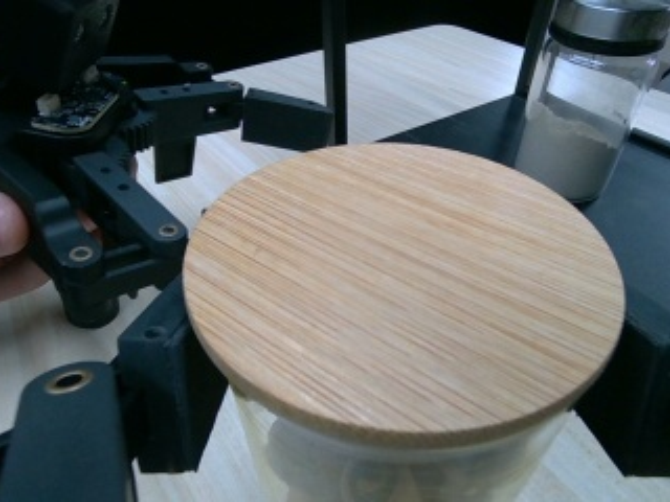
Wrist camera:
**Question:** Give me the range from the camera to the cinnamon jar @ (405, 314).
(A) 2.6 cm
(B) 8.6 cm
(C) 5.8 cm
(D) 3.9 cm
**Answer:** C

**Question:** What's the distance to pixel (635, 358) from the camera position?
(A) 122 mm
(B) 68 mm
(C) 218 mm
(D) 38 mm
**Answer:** B

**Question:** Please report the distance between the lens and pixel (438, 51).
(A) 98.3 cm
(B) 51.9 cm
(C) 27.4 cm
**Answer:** B

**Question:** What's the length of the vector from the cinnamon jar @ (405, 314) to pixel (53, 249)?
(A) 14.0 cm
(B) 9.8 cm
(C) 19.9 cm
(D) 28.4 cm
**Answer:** B

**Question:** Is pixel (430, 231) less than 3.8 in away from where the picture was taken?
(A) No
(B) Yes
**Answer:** B

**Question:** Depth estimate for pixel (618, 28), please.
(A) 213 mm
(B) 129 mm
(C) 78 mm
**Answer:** A

